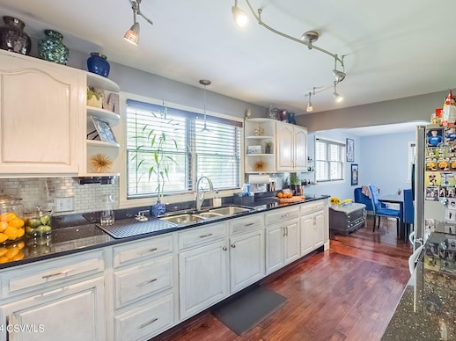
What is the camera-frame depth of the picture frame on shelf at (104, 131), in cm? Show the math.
Edges: (92, 117), (116, 142)
True size across the line of sight: about 29.0 cm
Apparent size = sqrt((116 - 92)^2 + (142 - 117)^2) = 35 px
Focal length: about 240 px
Depth = focal length * true size / apparent size = 240 * 29.0 / 35 = 198.9 cm
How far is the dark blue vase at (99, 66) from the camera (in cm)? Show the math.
Edges: (98, 52), (98, 74)
True size across the line of sight: about 18.3 cm
Apparent size = 74 - 52 = 22 px
Depth = focal length * true size / apparent size = 240 * 18.3 / 22 = 199.6 cm
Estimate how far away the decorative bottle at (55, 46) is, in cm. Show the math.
Edges: (53, 30), (53, 62)
True size across the line of sight: about 23.0 cm
Apparent size = 62 - 30 = 32 px
Depth = focal length * true size / apparent size = 240 * 23.0 / 32 = 172.5 cm
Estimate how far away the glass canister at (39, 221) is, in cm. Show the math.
Edges: (38, 206), (38, 236)
True size across the line of sight: about 21.2 cm
Apparent size = 236 - 206 = 30 px
Depth = focal length * true size / apparent size = 240 * 21.2 / 30 = 169.6 cm
